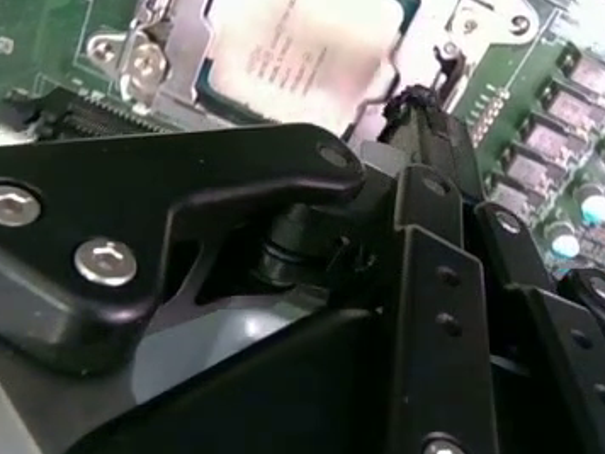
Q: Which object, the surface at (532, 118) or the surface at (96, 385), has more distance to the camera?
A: The surface at (532, 118)
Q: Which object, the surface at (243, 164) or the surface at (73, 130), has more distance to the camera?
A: The surface at (73, 130)
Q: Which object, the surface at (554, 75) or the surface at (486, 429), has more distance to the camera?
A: The surface at (554, 75)
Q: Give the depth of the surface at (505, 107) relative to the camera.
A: 17.8 centimeters
